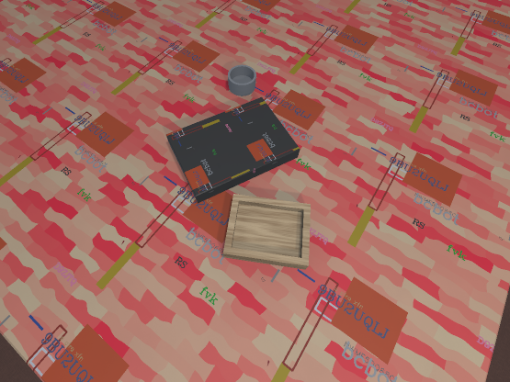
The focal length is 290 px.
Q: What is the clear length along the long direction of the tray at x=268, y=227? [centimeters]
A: 6.0 centimeters
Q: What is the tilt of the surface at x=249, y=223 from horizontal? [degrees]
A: 0°
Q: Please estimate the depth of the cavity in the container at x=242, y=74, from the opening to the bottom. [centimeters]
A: 1.4 centimeters
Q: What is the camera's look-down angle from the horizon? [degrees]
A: 64°
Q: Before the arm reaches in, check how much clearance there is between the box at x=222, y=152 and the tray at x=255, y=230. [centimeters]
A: 1.2 centimeters
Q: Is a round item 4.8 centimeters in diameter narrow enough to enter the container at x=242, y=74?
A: Nope
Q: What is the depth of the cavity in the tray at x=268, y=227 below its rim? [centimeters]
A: 0.8 centimeters
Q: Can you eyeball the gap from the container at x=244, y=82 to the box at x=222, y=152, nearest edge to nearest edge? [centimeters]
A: 2.3 centimeters
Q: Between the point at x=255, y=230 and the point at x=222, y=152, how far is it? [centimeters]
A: 8.3 centimeters
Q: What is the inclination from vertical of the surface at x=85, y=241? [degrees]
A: 90°
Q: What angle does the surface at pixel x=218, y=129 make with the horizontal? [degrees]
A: 0°
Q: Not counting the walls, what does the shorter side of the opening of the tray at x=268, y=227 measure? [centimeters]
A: 4.4 centimeters
